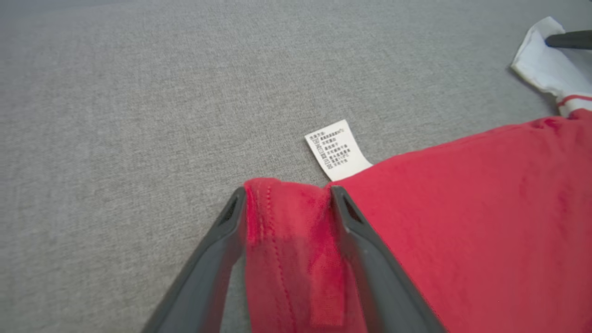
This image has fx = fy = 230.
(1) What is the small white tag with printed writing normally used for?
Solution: giving care or product information
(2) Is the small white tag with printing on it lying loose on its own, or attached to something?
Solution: attached to something
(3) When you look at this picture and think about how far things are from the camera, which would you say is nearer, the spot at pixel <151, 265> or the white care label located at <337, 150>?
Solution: the spot at pixel <151, 265>
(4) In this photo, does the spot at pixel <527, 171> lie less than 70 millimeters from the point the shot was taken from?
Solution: no
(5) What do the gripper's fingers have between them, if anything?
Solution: red fabric
